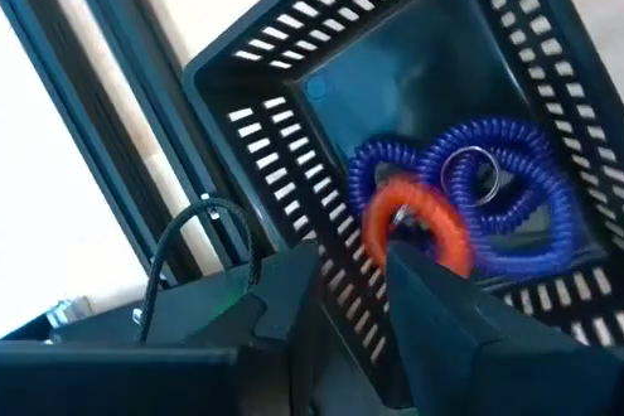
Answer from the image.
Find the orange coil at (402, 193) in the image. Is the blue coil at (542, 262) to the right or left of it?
right

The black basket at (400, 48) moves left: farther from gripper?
no

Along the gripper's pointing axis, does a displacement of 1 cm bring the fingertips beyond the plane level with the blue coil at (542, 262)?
no

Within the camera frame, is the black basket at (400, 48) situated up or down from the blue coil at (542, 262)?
up

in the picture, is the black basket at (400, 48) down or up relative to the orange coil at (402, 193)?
up

